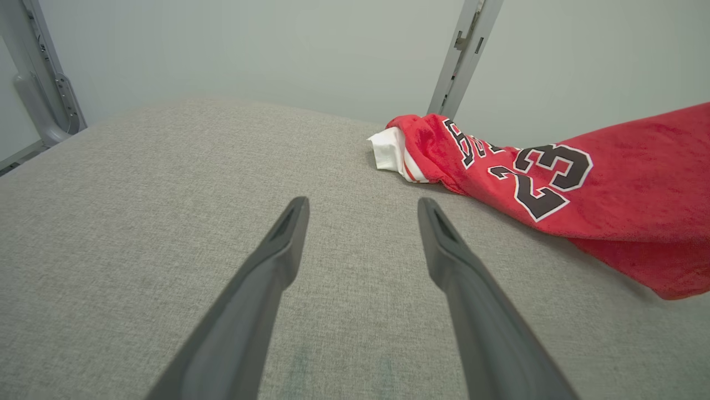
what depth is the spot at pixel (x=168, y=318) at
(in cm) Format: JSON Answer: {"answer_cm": 15.6}
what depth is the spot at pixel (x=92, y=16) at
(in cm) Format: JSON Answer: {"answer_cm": 59.9}
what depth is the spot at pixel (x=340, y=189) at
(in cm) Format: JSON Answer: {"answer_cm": 26.8}
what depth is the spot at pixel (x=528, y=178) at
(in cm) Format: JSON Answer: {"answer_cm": 27.7}
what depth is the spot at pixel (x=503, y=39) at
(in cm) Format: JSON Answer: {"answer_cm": 60.7}
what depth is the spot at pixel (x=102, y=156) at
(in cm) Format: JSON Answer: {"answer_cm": 25.7}
